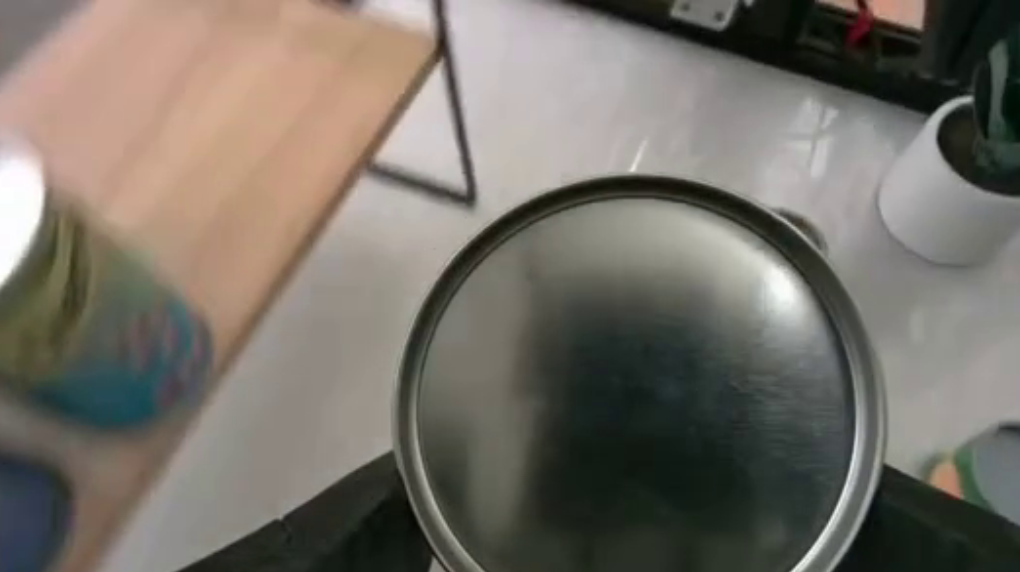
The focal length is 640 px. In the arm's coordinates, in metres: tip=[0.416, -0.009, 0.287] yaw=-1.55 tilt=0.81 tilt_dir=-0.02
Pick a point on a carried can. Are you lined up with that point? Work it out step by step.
Carried can: pixel (639, 408)
Spot straight below the gripper: (624, 467)
Gap right in the picture ~ -0.001 m
Gap up in the picture ~ 0.002 m
Picture right, in the arm's axes = (cos(yaw), sin(yaw)) = (cos(-1.55), sin(-1.55)) = (0.021, -1.000)
Picture up, in the arm's axes = (-sin(yaw), cos(yaw)) = (1.000, 0.021)
Move = gap right * picture right + gap up * picture up = -0.001 * (0.021, -1.000) + 0.002 * (1.000, 0.021) = (0.002, 0.001) m
Target = tip + move = (0.416, -0.009) + (0.002, 0.001) = (0.418, -0.008) m
Distance to move = sqrt(0.002**2 + 0.001**2) = 0.002 m
Lined up (within 0.02 m)? 0.002 < 0.02, so yes
